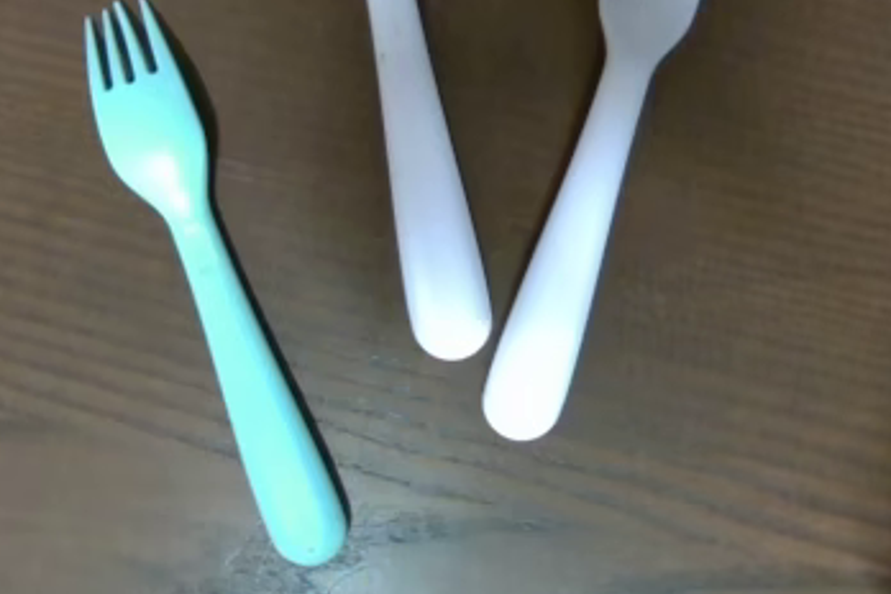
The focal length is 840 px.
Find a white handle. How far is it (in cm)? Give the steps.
Pixel: (528, 387)
Edges: (512, 436), (624, 63)
Apparent span = √((624 - 512)² + (436 - 63)²) = 389 px
True span ≈ 10.3 cm
Distance from the camera = focal length · true span / apparent span = 840 · 10.3 / 389 = 22.2 cm
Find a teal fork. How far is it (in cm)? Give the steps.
Pixel: (152, 131)
Edges: (105, 10), (313, 564)
Apparent span = √((313 - 105)² + (564 - 10)²) = 592 px
True span ≈ 15.9 cm
Distance from the camera = focal length · true span / apparent span = 840 · 15.9 / 592 = 22.6 cm
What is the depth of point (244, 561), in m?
0.24
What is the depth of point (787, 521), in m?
0.24
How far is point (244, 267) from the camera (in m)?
0.23
